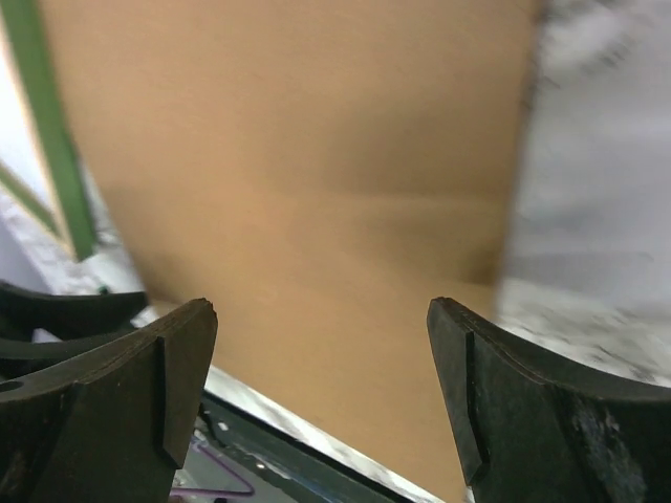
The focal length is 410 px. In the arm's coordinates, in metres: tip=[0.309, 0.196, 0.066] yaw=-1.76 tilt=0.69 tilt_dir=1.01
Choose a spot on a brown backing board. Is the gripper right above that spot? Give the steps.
Brown backing board: pixel (301, 161)
Going straight down, the gripper lands at: (387, 248)
Gap right in the picture ≈ -0.044 m
Gap up in the picture ≈ 0.030 m
Picture right, in the arm's axes = (cos(yaw), sin(yaw)) = (cos(-1.76), sin(-1.76)) = (-0.188, -0.982)
Picture up, in the arm's axes = (-sin(yaw), cos(yaw)) = (0.982, -0.188)
Move = gap right × picture right + gap up × picture up = -0.044 × (-0.188, -0.982) + 0.030 × (0.982, -0.188) = (0.038, 0.038) m
New position = tip + move = (0.309, 0.196) + (0.038, 0.038) = (0.347, 0.234) m
Distance to move = √(0.038² + 0.038²) = 0.054 m
Lined up (within 0.02 m)? 0.054 ≥ 0.02, so no
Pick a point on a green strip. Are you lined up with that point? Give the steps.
Green strip: pixel (22, 20)
Going straight down, the gripper lands at: (387, 248)
Gap right in the picture ≈ -0.245 m
Gap up in the picture ≈ 0.074 m
Picture right, in the arm's axes = (cos(yaw), sin(yaw)) = (cos(-1.76), sin(-1.76)) = (-0.188, -0.982)
Picture up, in the arm's axes = (-sin(yaw), cos(yaw)) = (0.982, -0.188)
Move = gap right × picture right + gap up × picture up = -0.245 × (-0.188, -0.982) + 0.074 × (0.982, -0.188) = (0.119, 0.227) m
New position = tip + move = (0.309, 0.196) + (0.119, 0.227) = (0.428, 0.423) m
Distance to move = √(0.119² + 0.227²) = 0.256 m
Lined up (within 0.02 m)? 0.256 ≥ 0.02, so no
